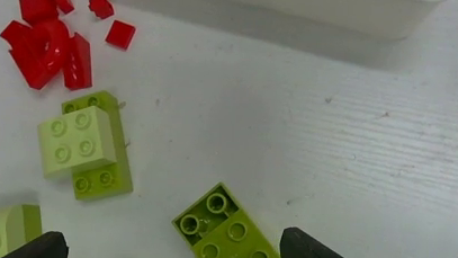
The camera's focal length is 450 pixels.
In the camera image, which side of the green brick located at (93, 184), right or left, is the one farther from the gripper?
Left.
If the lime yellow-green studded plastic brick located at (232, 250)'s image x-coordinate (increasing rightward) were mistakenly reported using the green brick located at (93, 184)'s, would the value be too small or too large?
Too small.
